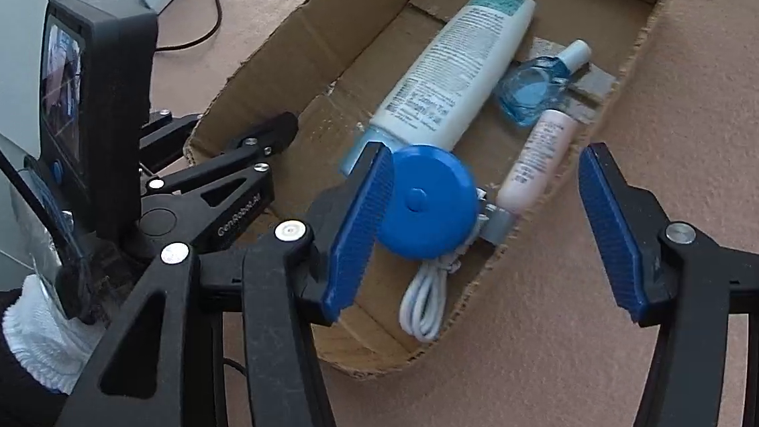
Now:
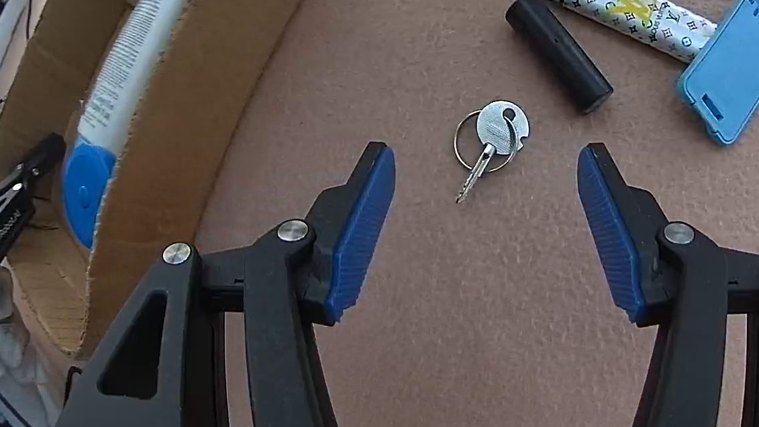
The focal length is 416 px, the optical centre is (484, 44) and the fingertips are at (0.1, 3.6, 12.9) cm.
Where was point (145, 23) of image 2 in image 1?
[487, 37]
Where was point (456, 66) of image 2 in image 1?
out of view
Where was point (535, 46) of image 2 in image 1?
out of view
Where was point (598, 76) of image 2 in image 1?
out of view
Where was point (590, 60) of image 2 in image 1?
out of view
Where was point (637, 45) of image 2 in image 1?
out of view
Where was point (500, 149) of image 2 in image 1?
out of view
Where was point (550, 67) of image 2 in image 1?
out of view
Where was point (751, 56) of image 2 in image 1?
out of view
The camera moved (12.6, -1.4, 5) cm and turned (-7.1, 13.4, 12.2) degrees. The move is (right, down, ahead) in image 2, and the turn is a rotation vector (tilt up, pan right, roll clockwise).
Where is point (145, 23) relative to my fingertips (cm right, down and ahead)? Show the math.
In image 1: (487, 37)
Lens distortion: too large to triangulate
Depth by eye: about 16.6 cm
Right of the camera: about -18.1 cm
Down from the camera: about -1.1 cm
From the fingertips = (right, down, depth) - fingertips = (-18.1, -1.1, 16.6) - (0.1, 3.6, 12.9) = (-18.2, -4.7, 3.7) cm
Would the fingertips close on that exact spot? no
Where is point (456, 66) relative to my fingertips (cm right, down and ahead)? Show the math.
In image 1: out of view, so can't triangulate
Depth by eye: about 17.3 cm
Right of the camera = (x - centre x) * depth / focal length = (456 - 484) * 17.3 / 416 = -1.2 cm
Down from the camera = (y - centre y) * depth / focal length = (66 - 44) * 17.3 / 416 = 0.9 cm
From the fingertips = (right, down, depth) - fingertips = (-1.2, 0.9, 17.3) - (0.1, 3.6, 12.9) = (-1.3, -2.7, 4.4) cm
Would the fingertips close on that exact spot? no
